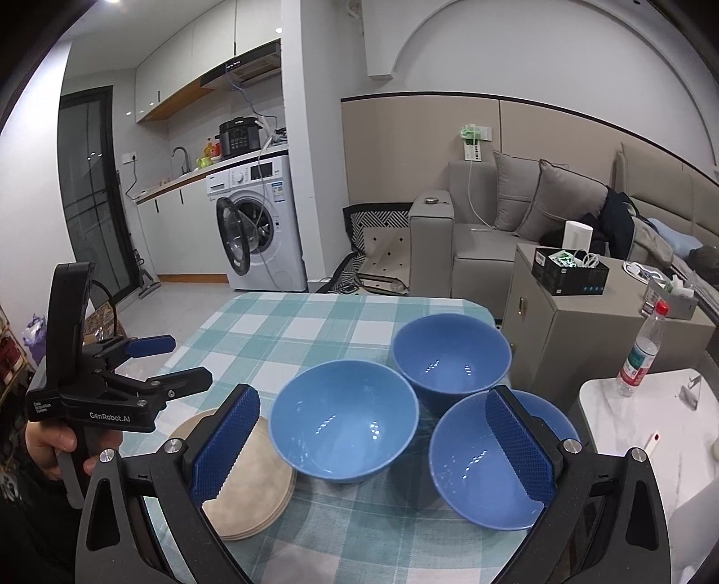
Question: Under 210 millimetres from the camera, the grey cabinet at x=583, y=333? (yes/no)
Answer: no

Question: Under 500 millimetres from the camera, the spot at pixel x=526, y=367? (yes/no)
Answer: no

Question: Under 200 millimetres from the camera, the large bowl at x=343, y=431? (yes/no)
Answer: no

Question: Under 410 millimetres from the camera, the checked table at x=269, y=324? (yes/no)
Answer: no

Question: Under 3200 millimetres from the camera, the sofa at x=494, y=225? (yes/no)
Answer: yes

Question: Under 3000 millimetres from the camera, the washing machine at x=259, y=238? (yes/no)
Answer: yes

